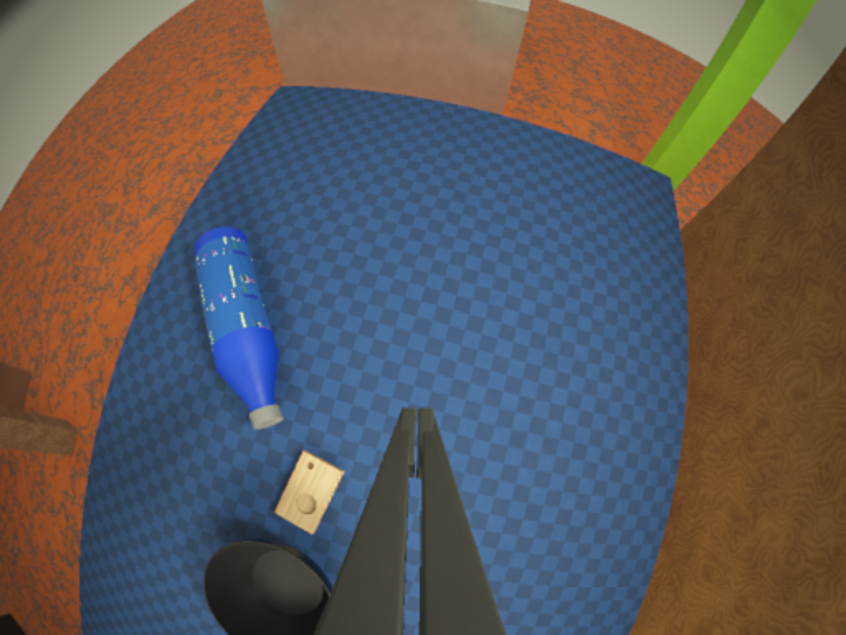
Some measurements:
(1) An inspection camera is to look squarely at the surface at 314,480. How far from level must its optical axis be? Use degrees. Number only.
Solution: 90
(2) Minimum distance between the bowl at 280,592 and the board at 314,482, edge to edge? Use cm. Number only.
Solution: 2
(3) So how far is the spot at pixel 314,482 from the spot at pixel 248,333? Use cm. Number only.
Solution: 15
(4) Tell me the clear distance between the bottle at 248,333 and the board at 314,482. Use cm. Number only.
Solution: 4
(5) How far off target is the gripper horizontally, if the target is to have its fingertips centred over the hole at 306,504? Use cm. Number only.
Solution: 13
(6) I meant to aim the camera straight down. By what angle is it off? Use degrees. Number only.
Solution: 19
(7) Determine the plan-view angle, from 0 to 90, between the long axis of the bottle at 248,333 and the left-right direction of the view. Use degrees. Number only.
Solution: 64
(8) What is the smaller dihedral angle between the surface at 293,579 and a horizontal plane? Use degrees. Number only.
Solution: 0
